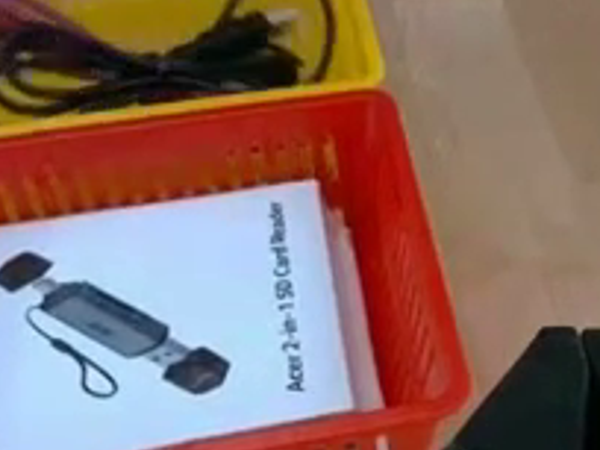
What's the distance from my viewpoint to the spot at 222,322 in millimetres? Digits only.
246
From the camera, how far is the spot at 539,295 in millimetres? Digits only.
283
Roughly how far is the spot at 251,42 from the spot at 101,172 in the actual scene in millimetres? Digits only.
80
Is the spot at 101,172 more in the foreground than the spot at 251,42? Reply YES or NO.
YES
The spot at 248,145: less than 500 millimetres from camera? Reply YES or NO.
YES
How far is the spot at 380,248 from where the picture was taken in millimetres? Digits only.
266
